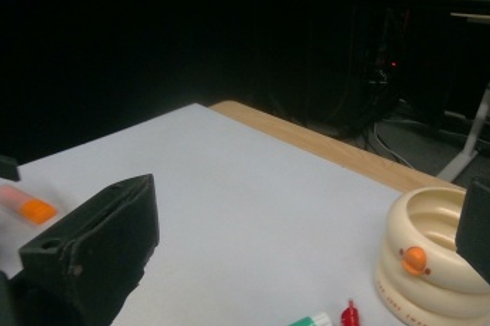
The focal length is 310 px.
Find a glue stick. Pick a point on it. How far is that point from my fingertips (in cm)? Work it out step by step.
Where the fingertips would meet: pixel (299, 186), depth ≈ 11.2 cm
Glue stick: pixel (27, 205), depth ≈ 39.9 cm
Forward = object depth - fingertip depth = 39.9 - 11.2 = 28.7 cm
Right of the fingertips ≈ -33.3 cm
Down from the fingertips ≈ 4.1 cm
Straight-line distance = √(forward² + right² + down²) = √(28.7² + (-33.3)² + 4.1²) = 44.2 cm
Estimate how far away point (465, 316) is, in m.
0.240
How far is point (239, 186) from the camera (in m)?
0.449
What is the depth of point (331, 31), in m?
1.445
